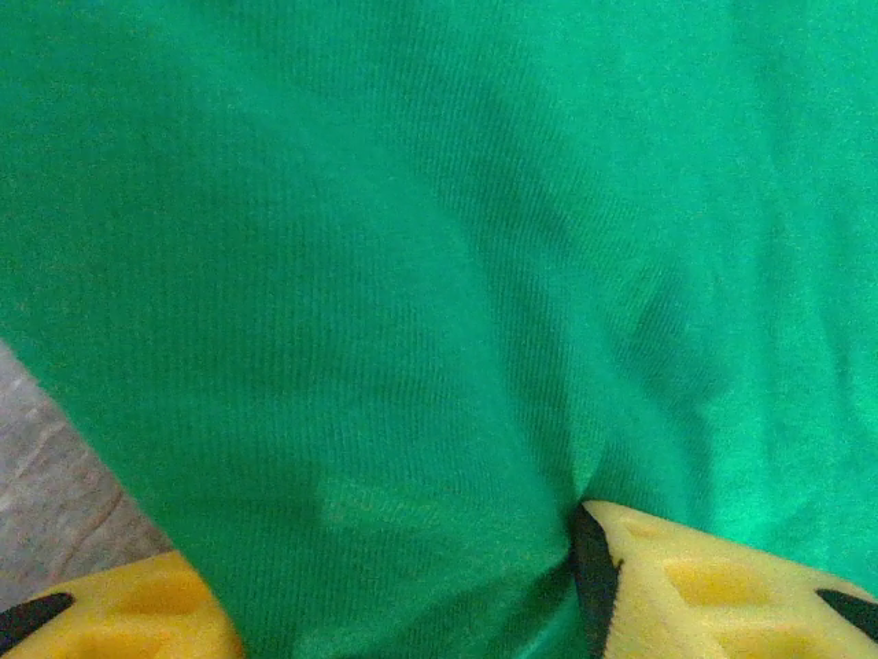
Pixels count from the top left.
Q1. how far should the hand go to the side and up or down to be in front of the green tee at (410, 247)
I need it in cm. A rough figure will do. Use signs: + is left and up.
A1. +0, +5

